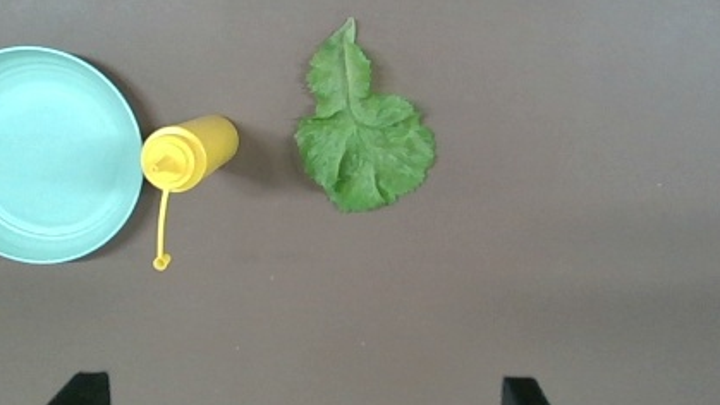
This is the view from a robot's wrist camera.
Operator: If the robot turns its camera a little to the left, does the yellow squeeze bottle at (183, 155) move toward the middle of the view?
Robot: yes
Operator: The yellow squeeze bottle at (183, 155) would vanish from the frame earliest under a pan in which direction, left or right?
Robot: right
